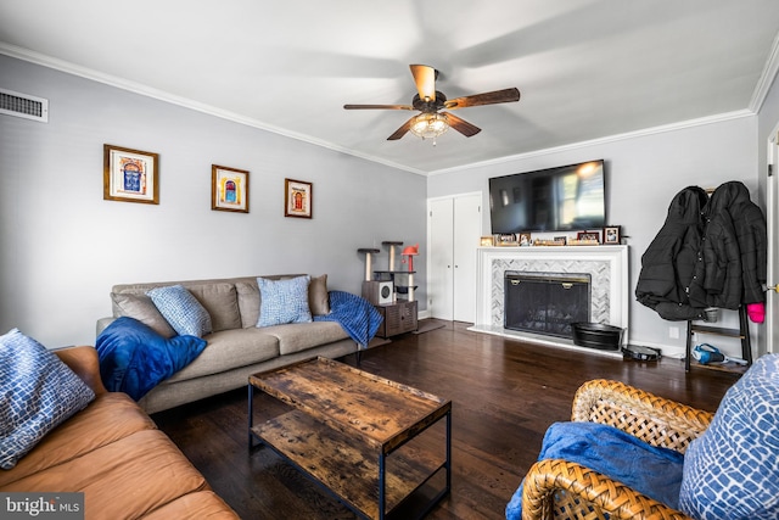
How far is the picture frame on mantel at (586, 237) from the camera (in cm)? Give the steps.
Endpoints: (576, 237), (600, 237)
Real size: about 30.5 cm
Apparent size = 600 - 576 = 24 px
Focal length: about 340 px
Depth = focal length * real size / apparent size = 340 * 30.5 / 24 = 432.1 cm
